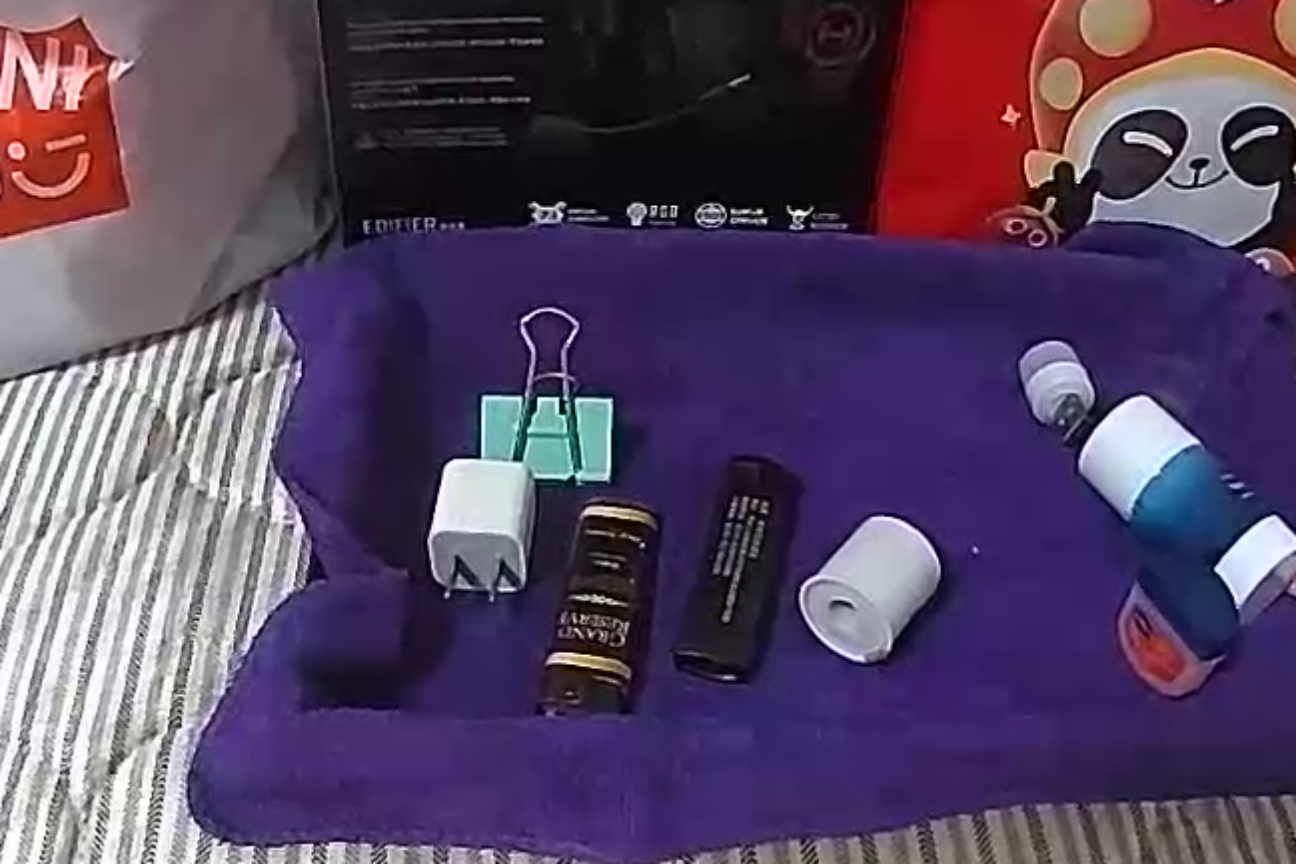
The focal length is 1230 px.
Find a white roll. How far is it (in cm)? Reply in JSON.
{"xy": [867, 589], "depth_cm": 32.8}
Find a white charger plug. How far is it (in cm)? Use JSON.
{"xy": [478, 525], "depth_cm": 33.7}
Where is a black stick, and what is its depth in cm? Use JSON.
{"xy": [737, 565], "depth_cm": 34.9}
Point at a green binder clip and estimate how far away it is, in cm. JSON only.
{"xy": [554, 430], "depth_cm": 37.7}
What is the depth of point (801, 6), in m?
0.39
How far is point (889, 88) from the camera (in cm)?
41.7
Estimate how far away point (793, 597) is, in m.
0.36
